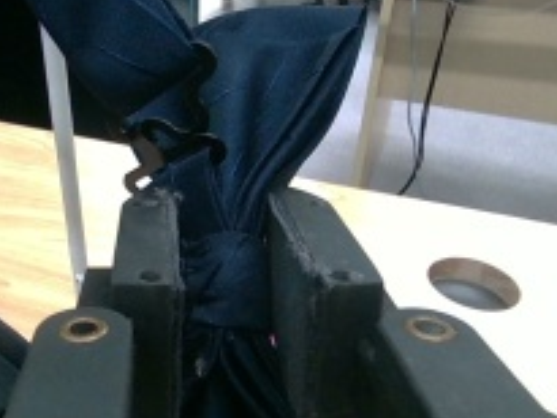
Is the spot at pixel (465,378) less than 2.7cm out from the lens? (yes/no)
no
Where along the depth axis is the spot at pixel (495,188), counting from the camera, in cm?
around 185.5cm
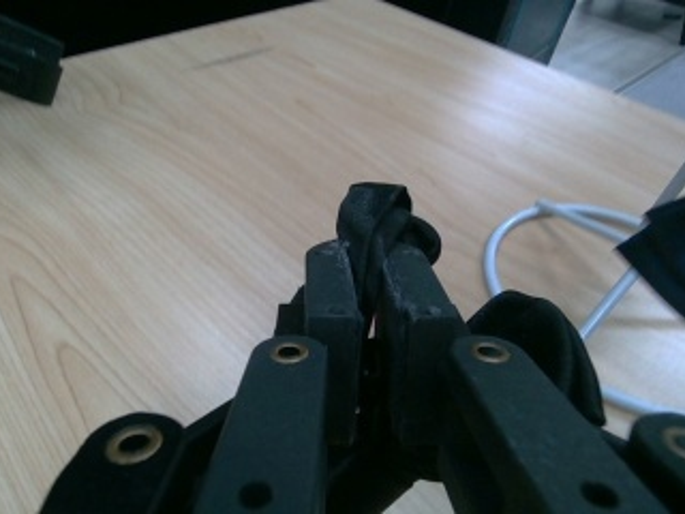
Is the spot at pixel (236,144) less than 20cm out from the lens? (yes/no)
no
Where along the depth axis is the spot at pixel (247,208), counting from the camera, in cm?
around 26.0cm
